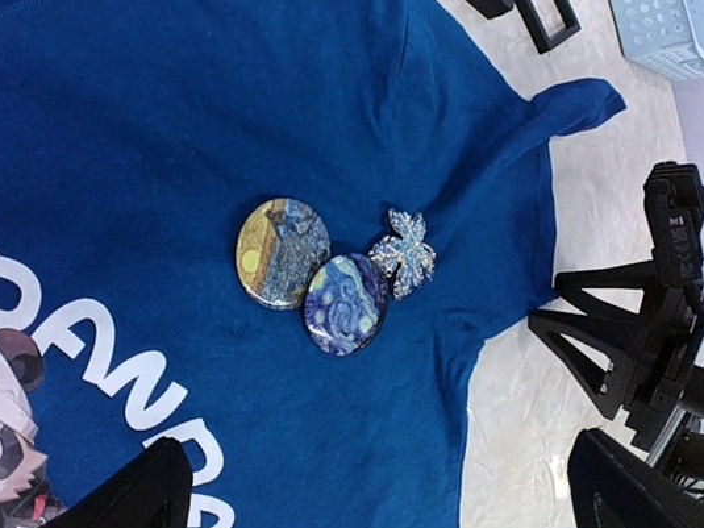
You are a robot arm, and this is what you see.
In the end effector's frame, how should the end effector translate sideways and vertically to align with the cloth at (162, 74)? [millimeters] 78 millimeters left, then 74 millimeters up
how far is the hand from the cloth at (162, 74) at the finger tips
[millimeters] About 148 millimeters
